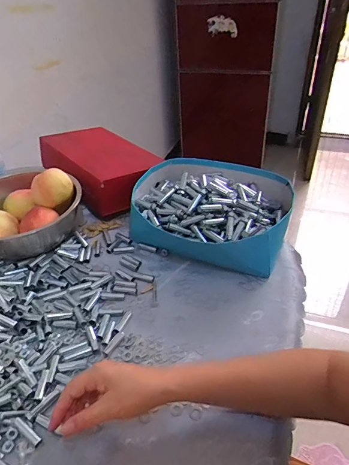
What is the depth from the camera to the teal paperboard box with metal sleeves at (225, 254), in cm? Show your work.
Opposite edges: (133, 189), (287, 230)
True size parallel to the image plane: about 31.3 cm
Size in the image = sqrt((287 - 133)^2 + (230 - 189)^2) = 159 px
Focal length: about 350 px
Distance = focal length * true size / size in the image = 350 * 31.3 / 159 = 68.9 cm
